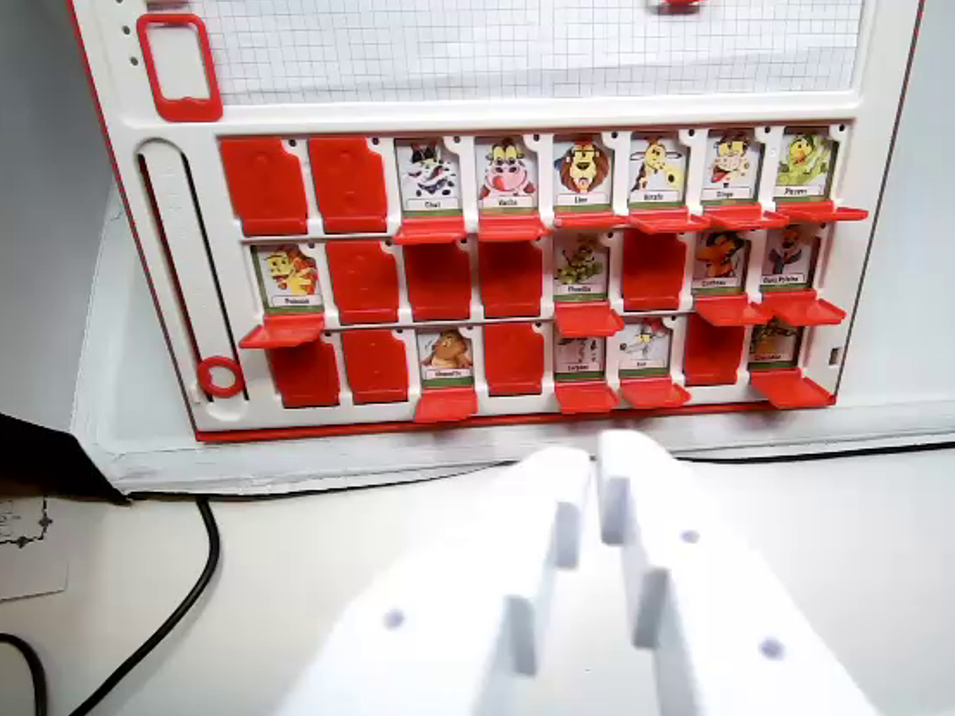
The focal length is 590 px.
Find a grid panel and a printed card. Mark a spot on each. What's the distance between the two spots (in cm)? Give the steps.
Grid panel: pixel (527, 42), depth ~ 22.7 cm
Printed card: pixel (9, 542), depth ~ 27.7 cm
Difference across the image ~ 31.5 cm
Depth difference = 27.7 - 22.7 = 5.0 cm
Distance = sqrt(difference across the image**2 + depth difference**2) = sqrt(31.5**2 + 5.0**2) = 31.9 cm
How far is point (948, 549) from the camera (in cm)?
30.2
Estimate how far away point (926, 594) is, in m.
0.293
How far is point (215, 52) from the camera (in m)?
0.222
